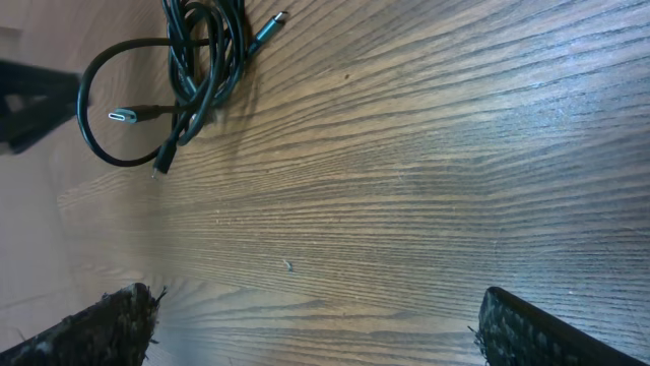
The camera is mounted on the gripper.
(1) What distance is the spot at pixel (522, 131) from the camera at?
(a) 26.9 centimeters
(b) 8.7 centimeters
(c) 15.3 centimeters
(d) 47.2 centimeters
Solution: (c)
(2) What distance is the spot at pixel (475, 348) from the camera at?
(a) 18.4 centimeters
(b) 79.8 centimeters
(c) 38.3 centimeters
(d) 8.8 centimeters
Solution: (a)
(3) What distance is the spot at pixel (629, 71) from the camera at?
(a) 21.6 centimeters
(b) 12.8 centimeters
Solution: (b)
(4) What distance is the spot at pixel (605, 70) from the camera at?
(a) 13.2 centimeters
(b) 22.0 centimeters
(c) 36.7 centimeters
Solution: (a)
(5) What distance is the spot at pixel (503, 337) from the camera at?
(a) 8.4 centimeters
(b) 6.0 centimeters
Solution: (a)
(6) What distance is the spot at pixel (386, 82) from the camera at?
(a) 13.3 centimeters
(b) 19.4 centimeters
Solution: (b)
